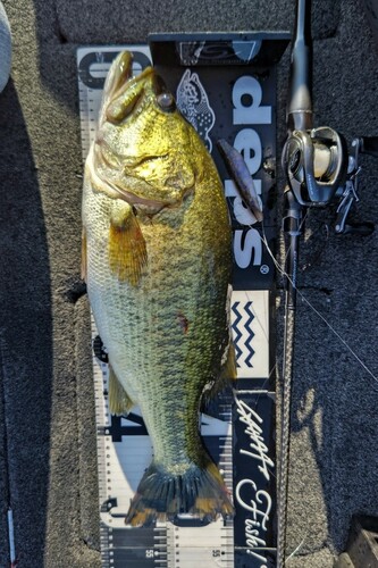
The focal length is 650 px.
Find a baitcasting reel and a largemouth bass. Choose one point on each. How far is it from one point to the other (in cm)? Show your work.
Baitcasting reel: pixel (325, 173), depth: about 68.4 cm
Largemouth bass: pixel (158, 284), depth: about 65.5 cm
Gap across the image: about 20.8 cm
Depth gap = 68.4 - 65.5 = 2.9 cm
Straight-line distance = sqrt(gap across the image^2 + depth gap^2) = sqrt(20.8^2 + 2.9^2) = 21.0 cm
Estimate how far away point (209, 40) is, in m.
0.75
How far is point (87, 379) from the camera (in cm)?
86.0
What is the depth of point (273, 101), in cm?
80.7
